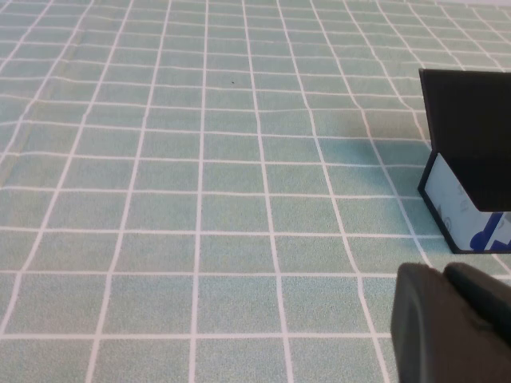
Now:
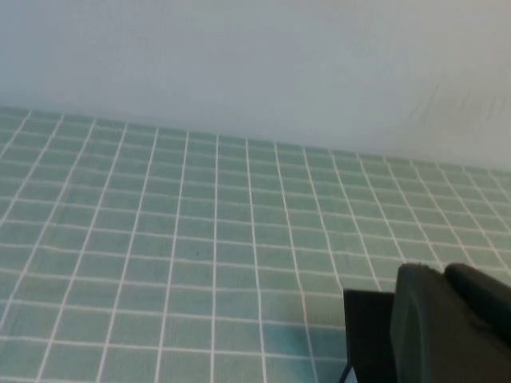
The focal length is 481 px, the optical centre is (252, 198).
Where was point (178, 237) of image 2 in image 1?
[208, 69]
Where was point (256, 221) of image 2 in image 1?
[297, 55]
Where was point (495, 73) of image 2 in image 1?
out of view
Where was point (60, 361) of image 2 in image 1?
[84, 171]
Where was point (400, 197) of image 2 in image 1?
[461, 32]
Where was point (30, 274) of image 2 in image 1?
[42, 100]
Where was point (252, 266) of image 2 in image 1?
[298, 91]
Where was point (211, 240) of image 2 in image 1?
[247, 71]
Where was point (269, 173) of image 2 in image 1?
[305, 17]
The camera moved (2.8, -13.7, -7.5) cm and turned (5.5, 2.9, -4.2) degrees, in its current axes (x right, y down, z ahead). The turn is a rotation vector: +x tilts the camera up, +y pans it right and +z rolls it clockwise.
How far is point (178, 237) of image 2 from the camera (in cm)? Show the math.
In image 1: (208, 69)
Lens distortion: small
With the camera's turn undone = (208, 69) rotated by (-5.5, -2.9, 4.2) degrees = (192, 113)
Disparity in y = 113 - 237 = -124 px
Pixels from centre = 113 - 198 = -85 px
Depth = (focal length * move down - pixels from centre * move ahead) / disparity = (481 * (-13.7) - (-85) * (-7.5)) / (-124) = (-6589.7 - 637.5) / (-124) = -7227.2 / (-124) = 58.3 cm
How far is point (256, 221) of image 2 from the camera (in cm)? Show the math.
In image 1: (297, 55)
Lens distortion: small
With the camera's turn undone = (297, 55) rotated by (-5.5, -2.9, 4.2) degrees = (280, 107)
Disparity in y = 107 - 221 = -114 px
Pixels from centre = 107 - 198 = -91 px
Depth = (focal length * move down - pixels from centre * move ahead) / disparity = (481 * (-13.7) - (-91) * (-7.5)) / (-114) = (-6589.7 - 682.5) / (-114) = -7272.2 / (-114) = 63.8 cm
